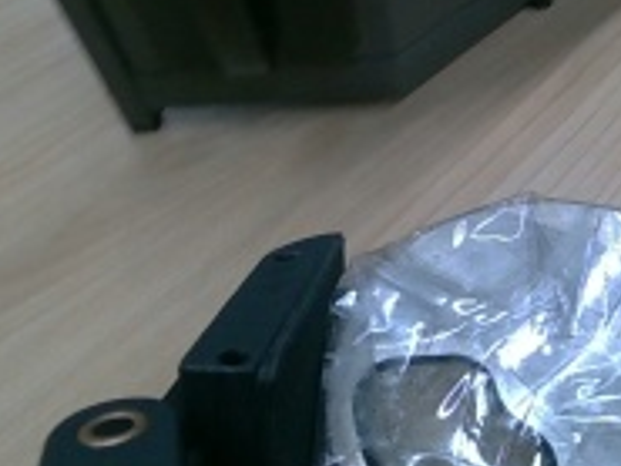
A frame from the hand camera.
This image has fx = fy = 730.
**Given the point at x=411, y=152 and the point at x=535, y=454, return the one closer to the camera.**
the point at x=535, y=454

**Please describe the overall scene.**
A pale surface with a wood grain fills much of the view, with a dark, angular object standing on it at the top. In the lower part of the image, a black gripper part with holes is next to an item covered in glossy, crinkled transparent wrapping. The image is somewhat blurry, and neither the dark object nor the wrapped item is shown in full.

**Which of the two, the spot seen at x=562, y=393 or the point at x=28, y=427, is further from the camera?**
the point at x=28, y=427

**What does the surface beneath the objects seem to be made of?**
Light wood or a wood-effect material.

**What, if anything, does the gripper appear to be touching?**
The black gripper part appears to be touching the shiny, crinkled clear wrapping beside it.

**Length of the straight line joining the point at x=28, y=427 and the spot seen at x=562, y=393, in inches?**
approximately 11.2 inches

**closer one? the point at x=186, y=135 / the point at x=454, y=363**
the point at x=454, y=363

